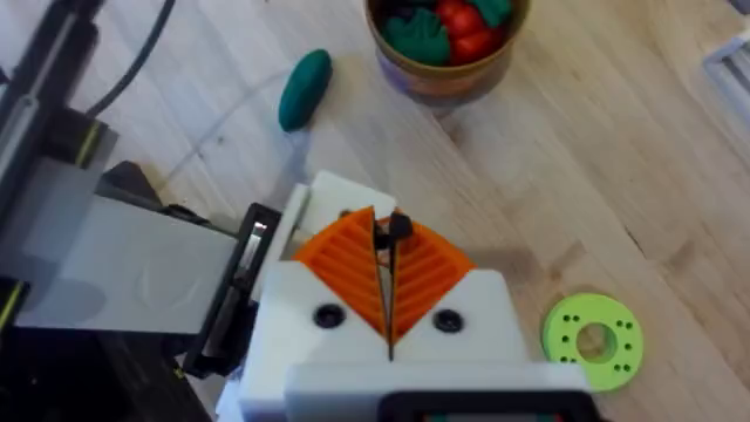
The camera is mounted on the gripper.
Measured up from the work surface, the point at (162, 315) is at 22.7 cm.
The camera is 43.6 cm above the work surface.
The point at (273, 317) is 32.4 cm above the work surface.
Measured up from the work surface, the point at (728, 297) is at 0.0 cm.
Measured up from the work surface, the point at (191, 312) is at 21.1 cm.
